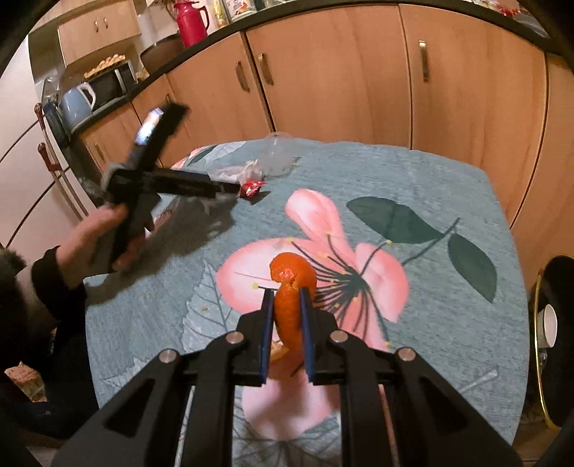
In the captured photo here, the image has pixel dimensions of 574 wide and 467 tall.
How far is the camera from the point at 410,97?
396mm

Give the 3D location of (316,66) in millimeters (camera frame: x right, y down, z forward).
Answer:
(73, -448, 443)

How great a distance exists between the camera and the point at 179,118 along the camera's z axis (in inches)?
7.34

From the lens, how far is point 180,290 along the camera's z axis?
20.0cm

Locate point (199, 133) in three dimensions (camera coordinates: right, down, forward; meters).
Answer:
(-0.371, -0.441, 0.793)

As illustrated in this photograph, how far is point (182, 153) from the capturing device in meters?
0.950

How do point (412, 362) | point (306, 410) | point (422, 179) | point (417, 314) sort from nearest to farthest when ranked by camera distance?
point (412, 362) → point (306, 410) → point (417, 314) → point (422, 179)

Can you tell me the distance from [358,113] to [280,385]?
605mm

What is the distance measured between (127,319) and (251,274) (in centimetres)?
15.8

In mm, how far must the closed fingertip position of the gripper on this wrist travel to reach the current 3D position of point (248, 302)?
59

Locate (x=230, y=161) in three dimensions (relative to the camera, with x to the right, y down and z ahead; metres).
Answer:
(-0.108, -0.144, 0.383)

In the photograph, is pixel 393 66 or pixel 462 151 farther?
pixel 462 151

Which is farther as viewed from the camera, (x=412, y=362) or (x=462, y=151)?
(x=462, y=151)

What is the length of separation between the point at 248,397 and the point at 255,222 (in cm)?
17.4

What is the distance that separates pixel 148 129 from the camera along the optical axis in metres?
0.173

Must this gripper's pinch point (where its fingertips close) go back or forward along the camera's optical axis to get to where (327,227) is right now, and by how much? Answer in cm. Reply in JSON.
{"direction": "forward", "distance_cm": 7.8}

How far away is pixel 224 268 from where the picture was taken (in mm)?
207

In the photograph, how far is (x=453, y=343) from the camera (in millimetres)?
106

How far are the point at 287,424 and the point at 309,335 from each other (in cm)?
8.0

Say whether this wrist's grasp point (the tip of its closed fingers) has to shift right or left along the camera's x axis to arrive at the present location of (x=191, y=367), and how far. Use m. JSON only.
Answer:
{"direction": "left", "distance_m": 0.035}

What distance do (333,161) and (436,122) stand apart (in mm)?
382

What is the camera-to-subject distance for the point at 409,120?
442 mm

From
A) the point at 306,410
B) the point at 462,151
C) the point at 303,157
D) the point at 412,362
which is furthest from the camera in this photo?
the point at 462,151

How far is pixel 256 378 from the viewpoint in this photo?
0.196 feet

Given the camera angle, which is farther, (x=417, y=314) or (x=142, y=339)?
(x=142, y=339)

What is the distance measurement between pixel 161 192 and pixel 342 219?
183 millimetres

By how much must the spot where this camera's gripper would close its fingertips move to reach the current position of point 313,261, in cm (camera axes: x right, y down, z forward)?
(2.1, -1.7, 5.8)
